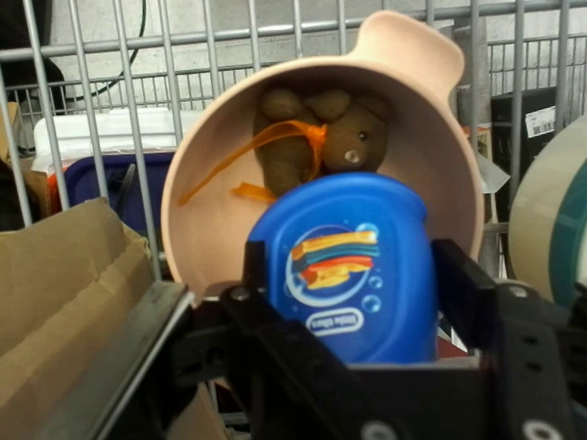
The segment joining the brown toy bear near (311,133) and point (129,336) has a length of 4.1 inches.
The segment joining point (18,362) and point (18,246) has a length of 1.3 inches.
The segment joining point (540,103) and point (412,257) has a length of 25.7 inches.
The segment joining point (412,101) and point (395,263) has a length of 2.3 inches.
